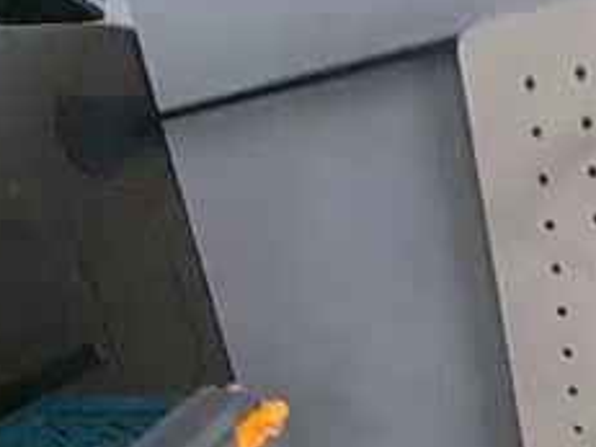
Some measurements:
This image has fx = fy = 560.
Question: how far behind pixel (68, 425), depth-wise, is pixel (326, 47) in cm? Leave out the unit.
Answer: 8.8

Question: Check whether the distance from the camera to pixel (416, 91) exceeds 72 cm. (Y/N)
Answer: N

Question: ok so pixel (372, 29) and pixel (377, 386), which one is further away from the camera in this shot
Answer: pixel (377, 386)

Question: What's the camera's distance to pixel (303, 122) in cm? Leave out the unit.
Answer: 42.5

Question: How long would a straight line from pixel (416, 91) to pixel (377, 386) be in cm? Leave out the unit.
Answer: 23.6

